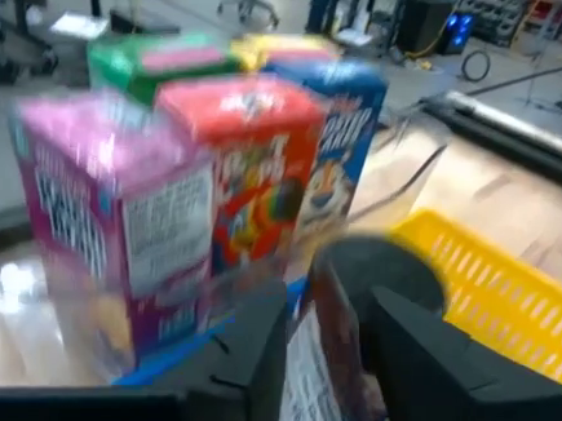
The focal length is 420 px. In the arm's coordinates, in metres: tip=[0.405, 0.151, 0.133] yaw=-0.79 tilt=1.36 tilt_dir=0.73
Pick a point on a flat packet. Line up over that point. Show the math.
Flat packet: at (306, 380)
Spot straight below the gripper: (327, 306)
Error right in the image ≈ -0.001 m
Error up in the image ≈ -0.008 m
Image right, in the arm's axes = (cos(yaw), sin(yaw)) = (cos(-0.79), sin(-0.79)) = (0.704, -0.710)
Image up, in the arm's axes = (-sin(yaw), cos(yaw)) = (0.710, 0.704)
Move = error right × image right + error up × image up = -0.001 × (0.704, -0.710) + (-0.008) × (0.710, 0.704) = (-0.006, -0.005) m
New position = tip + move = (0.405, 0.151) + (-0.006, -0.005) = (0.399, 0.146) m
Length of the move = √((-0.006)² + (-0.005)²) = 0.008 m
Lined up before the move (within 0.02 m)? 0.008 < 0.02, so yes
